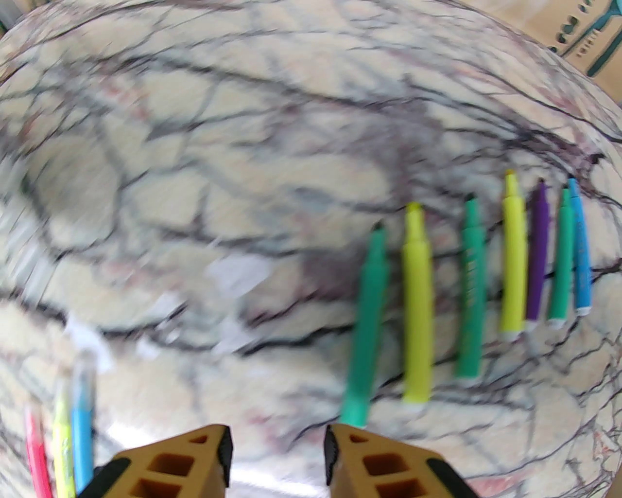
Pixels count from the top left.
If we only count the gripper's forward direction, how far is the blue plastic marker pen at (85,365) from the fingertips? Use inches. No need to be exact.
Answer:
3
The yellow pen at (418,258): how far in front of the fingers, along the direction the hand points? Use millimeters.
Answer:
96
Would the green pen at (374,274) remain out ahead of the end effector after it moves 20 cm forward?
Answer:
no
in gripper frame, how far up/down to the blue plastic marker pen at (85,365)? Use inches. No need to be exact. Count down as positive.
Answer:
+3
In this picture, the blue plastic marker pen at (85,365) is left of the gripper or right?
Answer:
left
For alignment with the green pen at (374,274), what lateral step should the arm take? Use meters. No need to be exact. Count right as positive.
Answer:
+0.05
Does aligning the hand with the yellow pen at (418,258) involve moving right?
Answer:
yes
